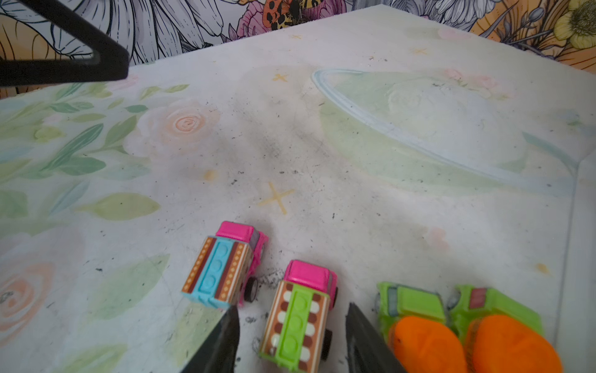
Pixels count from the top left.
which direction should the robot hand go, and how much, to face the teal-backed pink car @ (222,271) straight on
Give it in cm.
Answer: That's 3.2 centimetres to the left and 1.2 centimetres up.
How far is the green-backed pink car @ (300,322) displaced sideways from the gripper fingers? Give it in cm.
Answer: It's 0.4 centimetres to the right.
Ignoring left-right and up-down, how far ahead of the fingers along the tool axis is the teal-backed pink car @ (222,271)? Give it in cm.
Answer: Approximately 1.4 centimetres.
